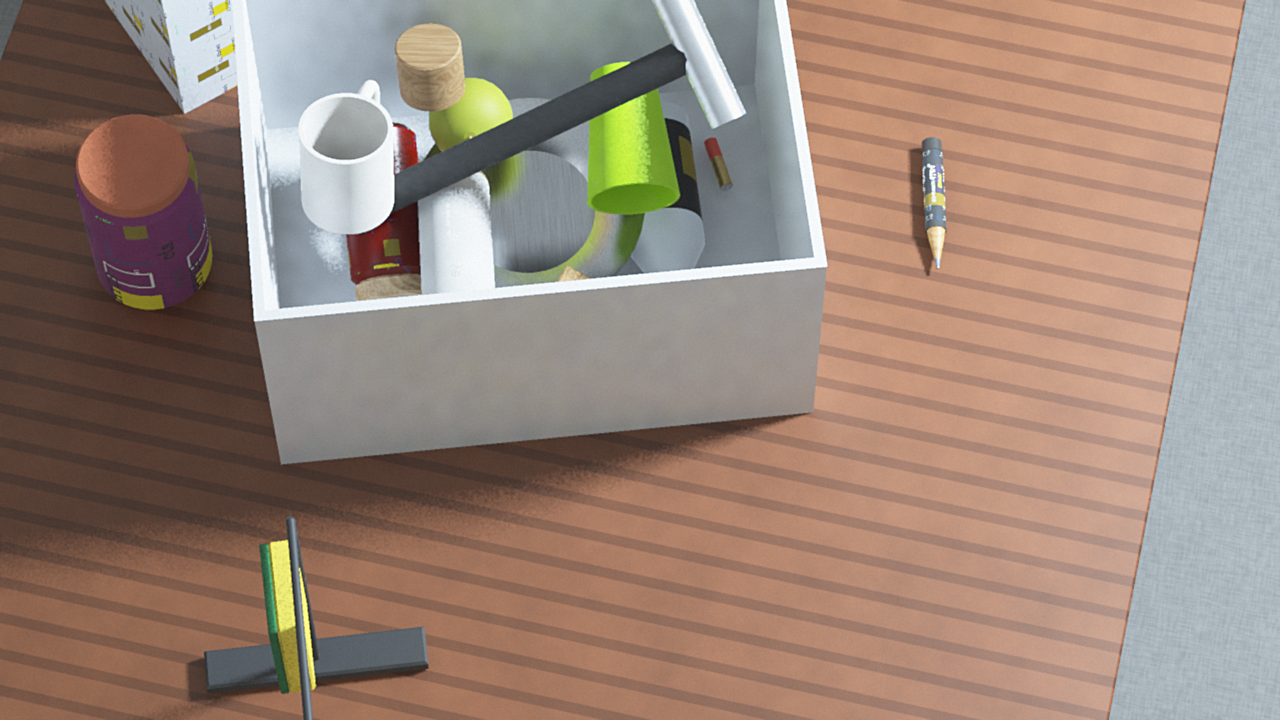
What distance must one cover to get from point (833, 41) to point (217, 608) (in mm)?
677

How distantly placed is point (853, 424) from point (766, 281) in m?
0.219

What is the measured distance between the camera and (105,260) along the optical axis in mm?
2760

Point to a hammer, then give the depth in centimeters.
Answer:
[588, 105], 265.0 centimeters

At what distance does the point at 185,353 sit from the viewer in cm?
279.5

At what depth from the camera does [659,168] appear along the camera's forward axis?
273.3cm

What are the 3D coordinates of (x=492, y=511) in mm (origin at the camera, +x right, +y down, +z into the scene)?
(-109, 112, 2732)

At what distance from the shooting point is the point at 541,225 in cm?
280.1

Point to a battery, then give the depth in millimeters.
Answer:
(718,164), 2860 millimeters

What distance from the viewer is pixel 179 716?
104.49 inches

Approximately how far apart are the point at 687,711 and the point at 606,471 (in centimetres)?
20.2

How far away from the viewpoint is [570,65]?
2854 mm

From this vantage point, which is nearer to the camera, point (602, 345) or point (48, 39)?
point (602, 345)

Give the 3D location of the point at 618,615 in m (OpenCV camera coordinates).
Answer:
(-0.016, 0.186, 2.693)

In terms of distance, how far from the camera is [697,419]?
9.061 ft

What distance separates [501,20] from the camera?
2.789m

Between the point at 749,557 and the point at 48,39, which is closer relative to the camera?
the point at 749,557

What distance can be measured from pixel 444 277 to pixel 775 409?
27.7 centimetres
